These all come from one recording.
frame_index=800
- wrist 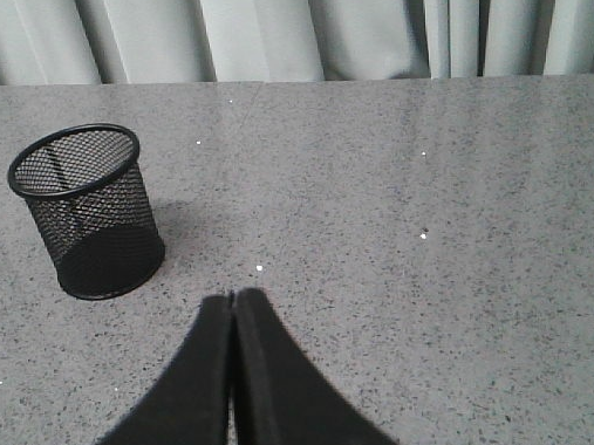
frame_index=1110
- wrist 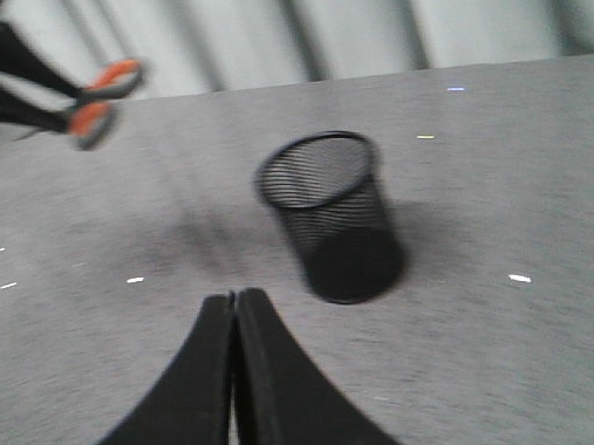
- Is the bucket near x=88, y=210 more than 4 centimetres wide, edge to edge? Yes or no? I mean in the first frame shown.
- Yes
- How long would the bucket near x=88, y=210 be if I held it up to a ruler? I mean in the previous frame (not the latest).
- 12.6 centimetres
